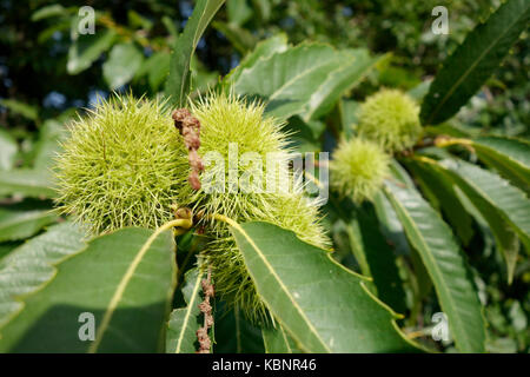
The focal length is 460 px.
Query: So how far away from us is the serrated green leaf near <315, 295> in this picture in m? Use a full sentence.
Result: Along the camera's viewing axis, the serrated green leaf near <315, 295> is 0.172 meters out.
